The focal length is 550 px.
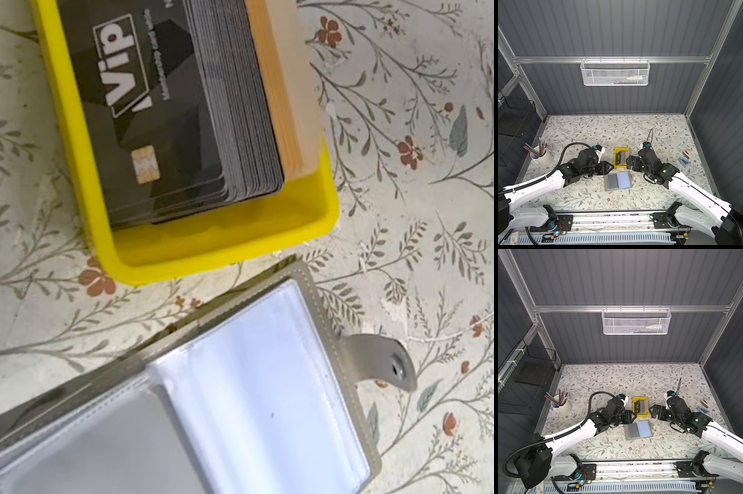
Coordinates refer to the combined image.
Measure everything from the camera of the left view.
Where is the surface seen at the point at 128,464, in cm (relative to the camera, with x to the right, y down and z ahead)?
(-3.8, 6.8, 19.6)

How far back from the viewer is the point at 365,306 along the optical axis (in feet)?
0.896

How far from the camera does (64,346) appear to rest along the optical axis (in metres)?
0.203

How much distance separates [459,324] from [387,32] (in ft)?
0.531

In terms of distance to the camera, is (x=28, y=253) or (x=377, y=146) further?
(x=377, y=146)

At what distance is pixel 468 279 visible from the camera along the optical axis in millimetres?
316

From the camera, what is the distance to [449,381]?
29.7 centimetres

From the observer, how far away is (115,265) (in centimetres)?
17.2

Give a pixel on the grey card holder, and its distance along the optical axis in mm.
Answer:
[139, 493], 197 mm

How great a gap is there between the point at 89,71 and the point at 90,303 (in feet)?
0.250

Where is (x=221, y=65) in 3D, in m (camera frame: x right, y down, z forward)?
(-0.007, -0.059, 0.194)

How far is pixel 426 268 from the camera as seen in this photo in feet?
0.978

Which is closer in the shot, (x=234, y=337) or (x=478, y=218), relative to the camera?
(x=234, y=337)

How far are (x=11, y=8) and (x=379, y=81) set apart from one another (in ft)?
0.586

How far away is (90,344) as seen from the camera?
207mm

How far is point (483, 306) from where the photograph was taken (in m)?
0.319

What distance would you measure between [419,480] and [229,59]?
0.706ft

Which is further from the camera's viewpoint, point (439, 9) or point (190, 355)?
point (439, 9)
